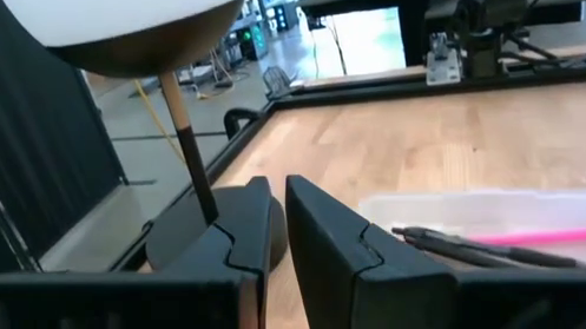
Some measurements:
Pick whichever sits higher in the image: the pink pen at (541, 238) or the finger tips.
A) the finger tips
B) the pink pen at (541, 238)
A
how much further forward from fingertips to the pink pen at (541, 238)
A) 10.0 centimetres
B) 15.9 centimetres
B
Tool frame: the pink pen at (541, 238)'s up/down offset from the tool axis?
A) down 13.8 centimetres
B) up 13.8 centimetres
A
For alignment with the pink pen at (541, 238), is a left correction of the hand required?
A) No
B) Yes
A
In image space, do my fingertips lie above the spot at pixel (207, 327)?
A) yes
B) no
A
